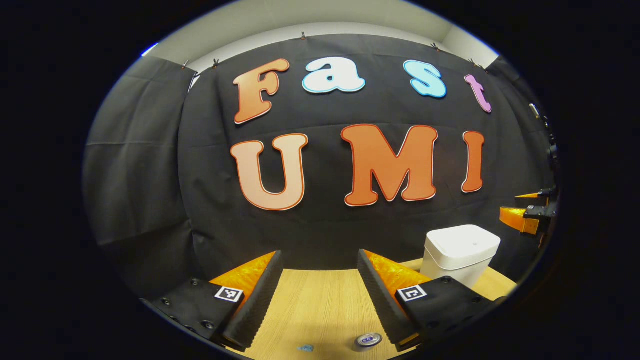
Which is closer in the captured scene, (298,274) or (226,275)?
(226,275)

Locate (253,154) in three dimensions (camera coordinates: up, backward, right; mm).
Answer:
(129, -564, -251)

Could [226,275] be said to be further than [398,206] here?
No

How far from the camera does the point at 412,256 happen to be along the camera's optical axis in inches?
21.10

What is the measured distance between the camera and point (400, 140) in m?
0.474

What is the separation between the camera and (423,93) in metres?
0.407

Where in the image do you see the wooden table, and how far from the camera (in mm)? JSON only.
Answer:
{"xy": [320, 304], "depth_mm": 349}

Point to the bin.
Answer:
(461, 251)

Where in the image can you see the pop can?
(368, 341)

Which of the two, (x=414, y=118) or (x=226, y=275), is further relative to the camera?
(x=414, y=118)

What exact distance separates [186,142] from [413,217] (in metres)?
1.023

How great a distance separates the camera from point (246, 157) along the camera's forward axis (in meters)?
0.569

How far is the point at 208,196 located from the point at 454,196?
0.981 metres

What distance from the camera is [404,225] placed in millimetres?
518

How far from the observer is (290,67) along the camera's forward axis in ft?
1.696

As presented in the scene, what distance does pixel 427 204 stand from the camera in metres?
0.494

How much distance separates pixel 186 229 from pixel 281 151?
1.819 feet

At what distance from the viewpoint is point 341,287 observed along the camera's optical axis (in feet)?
1.415

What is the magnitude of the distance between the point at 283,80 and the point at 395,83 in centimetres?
45.1

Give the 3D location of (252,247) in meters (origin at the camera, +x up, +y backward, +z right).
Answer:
(-0.303, -0.587, -0.283)
